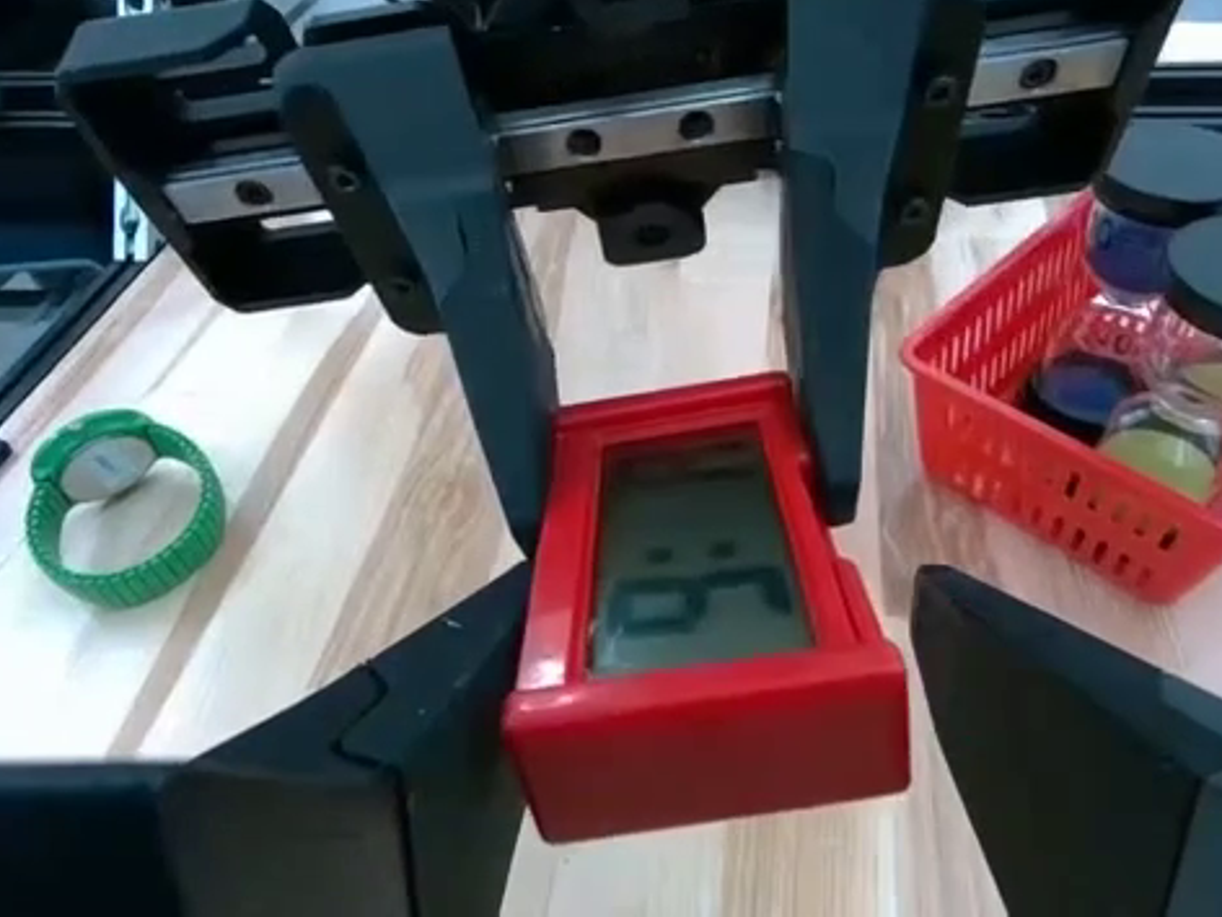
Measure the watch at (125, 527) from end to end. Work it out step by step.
Actual span ≈ 7.2 cm
Endpoints: (125, 410), (125, 607)
Span in pixels = 607 − 410 = 197 px
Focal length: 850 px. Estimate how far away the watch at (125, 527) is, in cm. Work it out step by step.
Distance from the camera = focal length × actual span / span in pixels = 850 × 7.2 / 197 = 31.1 cm
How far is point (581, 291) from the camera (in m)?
0.39
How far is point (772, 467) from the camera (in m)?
0.10
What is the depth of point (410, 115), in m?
0.12
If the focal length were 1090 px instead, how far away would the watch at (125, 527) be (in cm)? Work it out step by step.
Distance from the camera = focal length × actual span / span in pixels = 1090 × 7.2 / 197 = 39.8 cm
